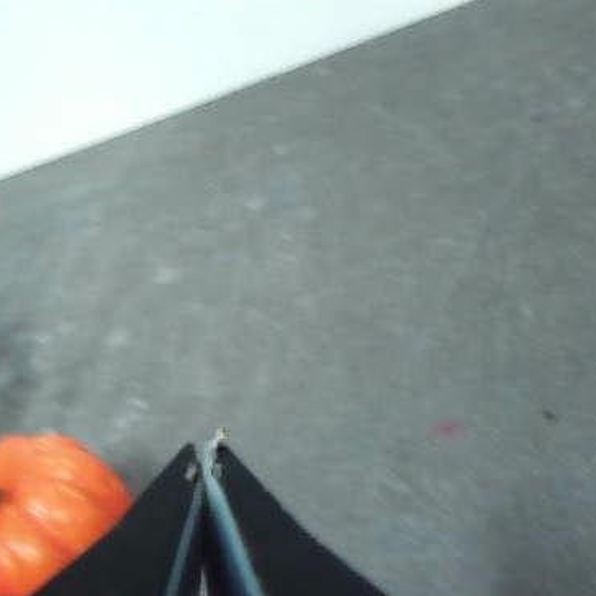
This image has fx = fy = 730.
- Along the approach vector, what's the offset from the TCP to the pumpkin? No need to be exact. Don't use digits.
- One hundred thirteen millimetres
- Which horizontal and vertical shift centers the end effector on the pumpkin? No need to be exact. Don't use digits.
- Left: sixty-two millimetres, down: eighty-eight millimetres
